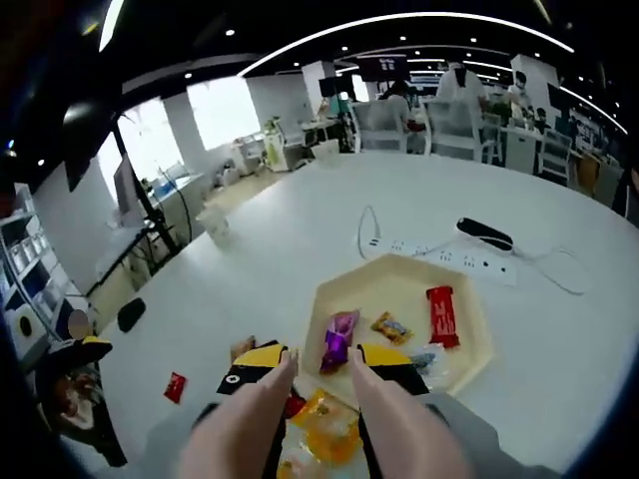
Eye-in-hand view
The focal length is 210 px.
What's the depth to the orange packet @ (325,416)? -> Approx. 6.0 inches.
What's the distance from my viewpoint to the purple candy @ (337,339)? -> Approx. 8.1 inches.
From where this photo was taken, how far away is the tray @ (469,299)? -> Approx. 8.0 inches.
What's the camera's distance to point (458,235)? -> Approx. 12.8 inches.
